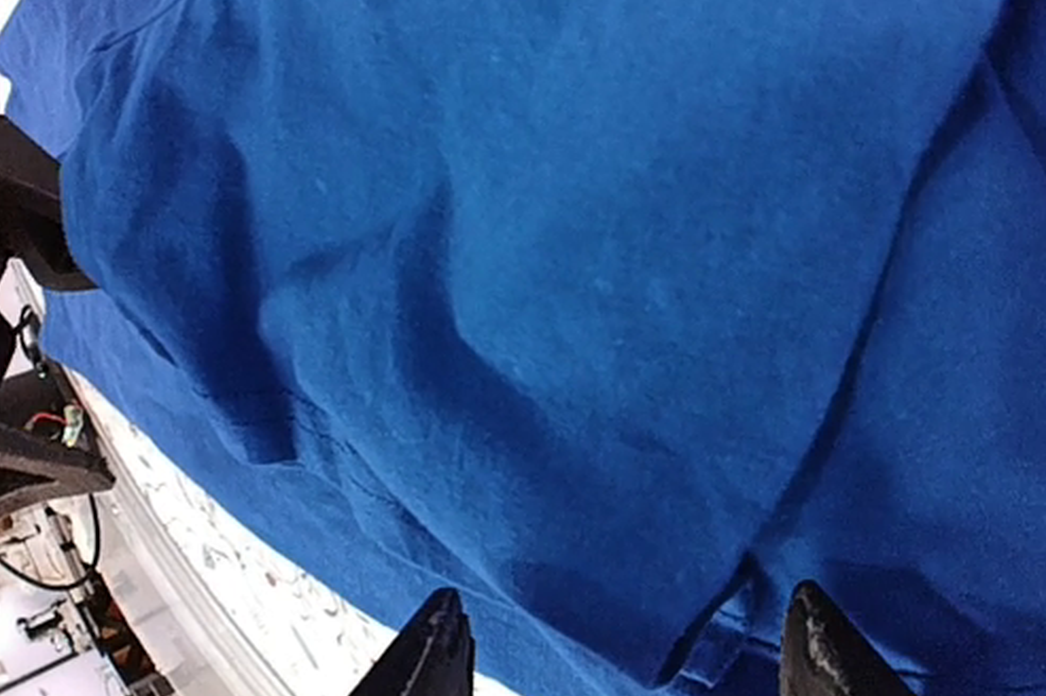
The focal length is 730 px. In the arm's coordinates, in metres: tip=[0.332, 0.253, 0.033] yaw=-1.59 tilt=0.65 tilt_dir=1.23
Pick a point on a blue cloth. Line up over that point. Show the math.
Blue cloth: pixel (650, 187)
Spot straight below the gripper: (625, 618)
Gap right in the picture: about -0.002 m
Gap up in the picture: about 0.059 m
Picture right, in the arm's axes = (cos(yaw), sin(yaw)) = (cos(-1.59), sin(-1.59)) = (-0.019, -1.000)
Picture up, in the arm's axes = (-sin(yaw), cos(yaw)) = (1.000, -0.019)
Move = gap right * picture right + gap up * picture up = -0.002 * (-0.019, -1.000) + 0.059 * (1.000, -0.019) = (0.059, 0.001) m
Target = tip + move = (0.332, 0.253) + (0.059, 0.001) = (0.391, 0.254) m
Length of the move = sqrt(0.059^2 + 0.001^2) = 0.059 m
Lined up already (within 0.02 m)? 0.059 >= 0.02, so no
